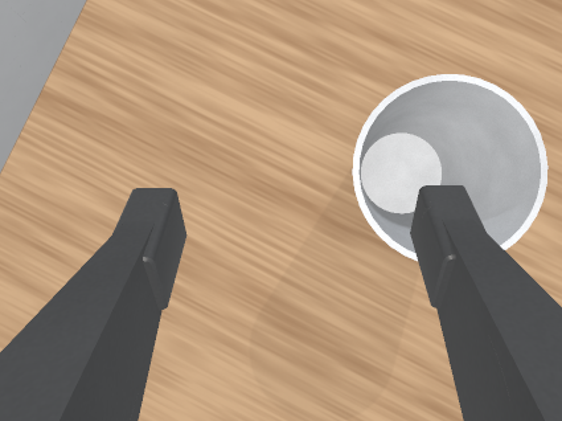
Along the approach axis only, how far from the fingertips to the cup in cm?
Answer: approximately 15.4 centimeters
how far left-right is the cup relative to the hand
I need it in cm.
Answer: right by 9.8 centimeters
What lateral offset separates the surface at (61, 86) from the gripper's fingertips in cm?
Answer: left by 16.5 centimeters
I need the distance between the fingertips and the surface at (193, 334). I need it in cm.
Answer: approximately 23.9 centimeters
